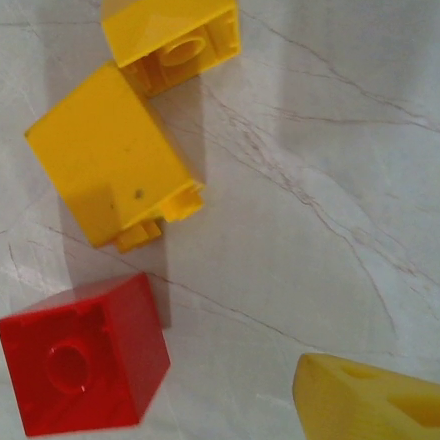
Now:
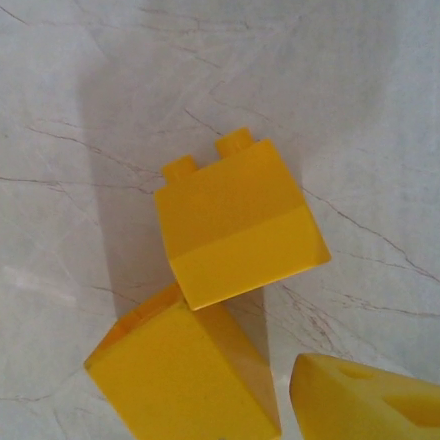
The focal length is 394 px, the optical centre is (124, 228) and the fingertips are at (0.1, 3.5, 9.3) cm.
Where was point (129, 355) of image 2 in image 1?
[63, 118]
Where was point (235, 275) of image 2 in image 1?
[156, 28]
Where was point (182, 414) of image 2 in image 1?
[105, 169]
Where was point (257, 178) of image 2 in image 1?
out of view
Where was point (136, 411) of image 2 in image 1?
[66, 172]
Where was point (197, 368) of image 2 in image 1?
[121, 122]
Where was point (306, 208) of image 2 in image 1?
out of view
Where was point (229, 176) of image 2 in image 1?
out of view
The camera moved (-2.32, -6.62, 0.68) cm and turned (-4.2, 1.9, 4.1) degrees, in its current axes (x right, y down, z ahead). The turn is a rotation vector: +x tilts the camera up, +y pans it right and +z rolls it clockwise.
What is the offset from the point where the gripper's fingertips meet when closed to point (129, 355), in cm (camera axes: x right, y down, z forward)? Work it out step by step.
In image 1: (63, 118)
Lens distortion: small
Corrected for the turn = (63, 118) rotated by (4.2, -1.9, -4.1) degrees = (39, 91)
Disparity in y = 91 - 355 = -264 px
Pixels from centre = 91 - 228 = -137 px
Depth = (focal length × move down - pixels from centre × move ahead) / disparity = (394 × (-6.62) - (-137) × 0.68) / (-264) = (-2608.28 - (-93.16)) / (-264) = -2515.12 / (-264) = 9.5 cm
Right of the camera = (x - centre x) × depth / focal length = (129 - 124) × 9.5 / 394 = 0.1 cm
Down from the camera = (y - centre y) × depth / focal length = (355 - 228) × 9.5 / 394 = 3.1 cm
From the fingertips = (right, down, depth) - fingertips = (0.1, 3.1, 9.5) - (0.1, 3.5, 9.3) = (0.0, -0.4, 0.2) cm
Between the fingers? yes
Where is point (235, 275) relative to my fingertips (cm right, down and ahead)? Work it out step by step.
In image 1: (156, 28)
Lens distortion: small
Corrected for the turn = (156, 28) rotated by (4.2, -1.9, -4.1) degrees = (128, -11)
Disparity in y = -11 - 275 = -286 px
Pixels from centre = -11 - 228 = -239 px
Depth = (focal length × move down - pixels from centre × move ahead) / disparity = (394 × (-6.62) - (-239) × 0.68) / (-286) = (-2608.28 - (-162.52)) / (-286) = -2445.76 / (-286) = 8.6 cm
Right of the camera = (x - centre x) × depth / focal length = (235 - 124) × 8.6 / 394 = 2.4 cm
Down from the camera = (y - centre y) × depth / focal length = (275 - 228) × 8.6 / 394 = 1.0 cm
From the fingertips = (right, down, depth) - fingertips = (2.4, 1.0, 8.6) - (0.1, 3.5, 9.3) = (2.3, -2.5, -0.7) cm
Between the fingers? no
